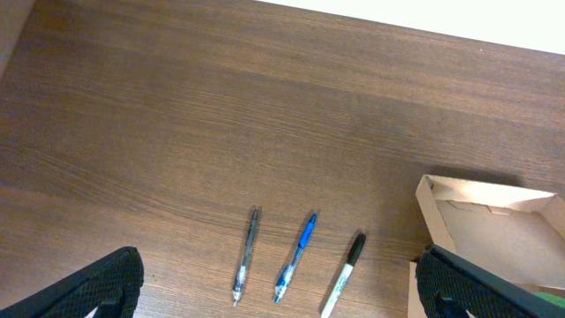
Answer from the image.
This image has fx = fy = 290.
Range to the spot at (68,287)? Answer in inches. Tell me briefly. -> The depth of the spot at (68,287) is 2.6 in.
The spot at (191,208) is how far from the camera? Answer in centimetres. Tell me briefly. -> In camera coordinates, the spot at (191,208) has a depth of 45.7 cm.
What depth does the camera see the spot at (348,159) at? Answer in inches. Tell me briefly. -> From the viewpoint of this photo, the spot at (348,159) is 18.7 in away.
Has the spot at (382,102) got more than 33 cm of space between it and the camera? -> yes
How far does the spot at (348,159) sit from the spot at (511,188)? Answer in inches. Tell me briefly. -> A string stretched from the spot at (511,188) to the spot at (348,159) would measure 9.4 in.
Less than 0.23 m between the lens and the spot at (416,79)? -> no
